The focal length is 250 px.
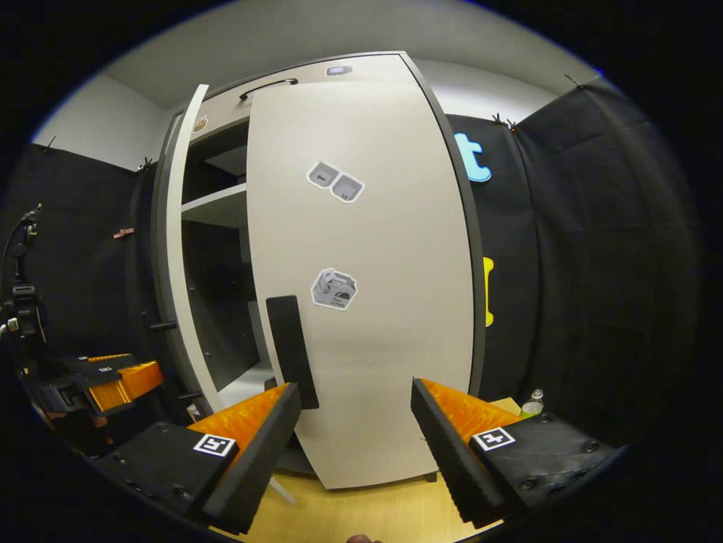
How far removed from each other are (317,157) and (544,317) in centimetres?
115.9

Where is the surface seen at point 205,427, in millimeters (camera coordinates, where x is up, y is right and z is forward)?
(-80, -69, 69)

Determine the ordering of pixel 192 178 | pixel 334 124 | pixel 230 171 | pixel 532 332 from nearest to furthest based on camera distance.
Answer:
pixel 334 124
pixel 192 178
pixel 230 171
pixel 532 332

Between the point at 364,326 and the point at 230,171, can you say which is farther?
the point at 230,171

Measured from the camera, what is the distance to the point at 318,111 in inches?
10.64

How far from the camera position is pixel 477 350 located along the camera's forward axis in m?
0.286

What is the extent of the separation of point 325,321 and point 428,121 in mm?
348

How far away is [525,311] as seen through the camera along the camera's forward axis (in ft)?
3.037

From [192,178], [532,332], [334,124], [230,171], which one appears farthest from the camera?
[532,332]

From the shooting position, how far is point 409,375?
0.288m

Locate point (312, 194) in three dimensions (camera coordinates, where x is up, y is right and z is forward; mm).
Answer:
(108, -59, 276)

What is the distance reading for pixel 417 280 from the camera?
11.14 inches

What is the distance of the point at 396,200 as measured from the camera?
278 millimetres

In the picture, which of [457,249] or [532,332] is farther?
[532,332]

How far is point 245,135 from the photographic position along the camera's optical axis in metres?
0.371

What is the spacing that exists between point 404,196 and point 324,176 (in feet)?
0.335

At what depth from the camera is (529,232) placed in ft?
3.003

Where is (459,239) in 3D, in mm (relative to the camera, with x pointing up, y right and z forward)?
(46, 123, 282)

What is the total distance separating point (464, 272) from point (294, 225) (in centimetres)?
22.0

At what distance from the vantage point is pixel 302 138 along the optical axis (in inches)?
10.71

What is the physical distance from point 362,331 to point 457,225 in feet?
0.627

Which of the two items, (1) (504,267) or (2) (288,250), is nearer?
(2) (288,250)

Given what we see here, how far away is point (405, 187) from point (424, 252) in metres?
0.094
